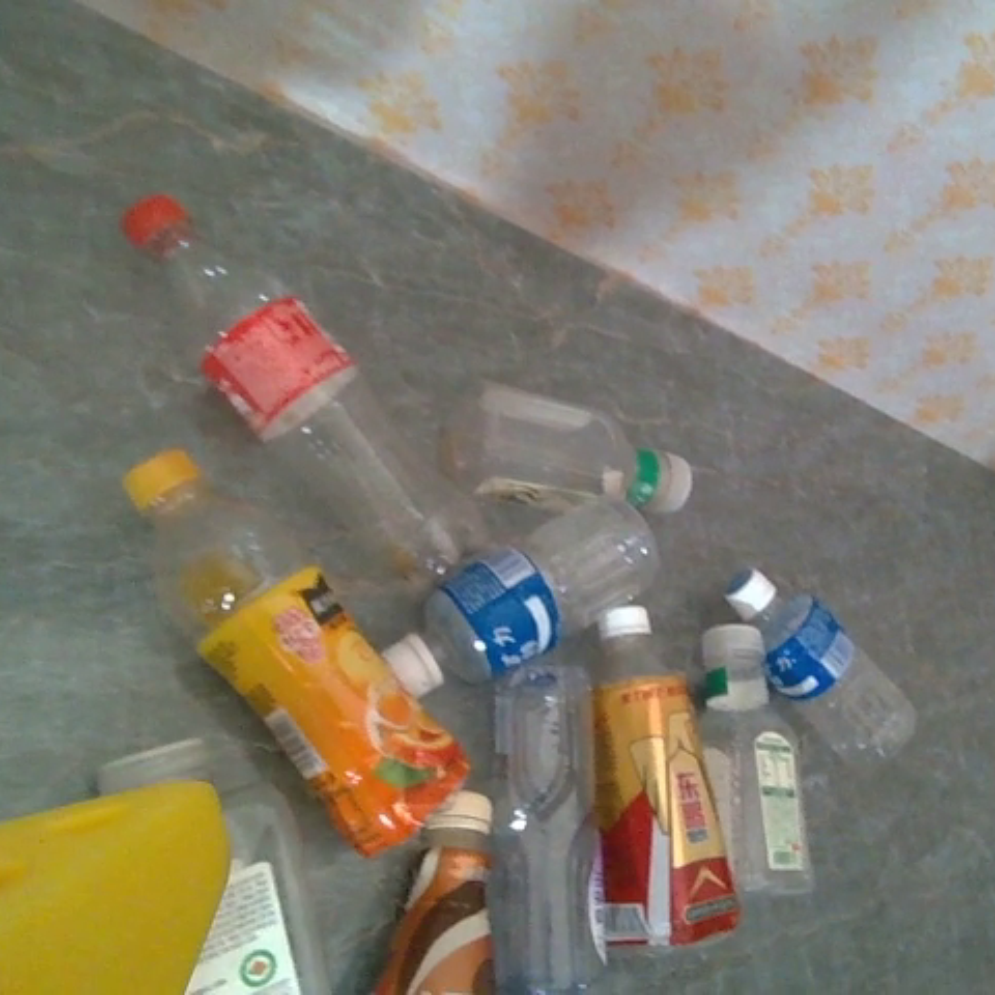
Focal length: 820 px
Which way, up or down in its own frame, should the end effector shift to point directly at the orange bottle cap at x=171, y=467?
Down
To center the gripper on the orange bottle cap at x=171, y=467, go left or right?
Left
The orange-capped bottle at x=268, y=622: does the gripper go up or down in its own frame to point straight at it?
Down
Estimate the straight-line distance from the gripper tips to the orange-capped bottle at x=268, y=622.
30 centimeters
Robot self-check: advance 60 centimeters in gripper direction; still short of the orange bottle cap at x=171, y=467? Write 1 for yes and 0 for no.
0
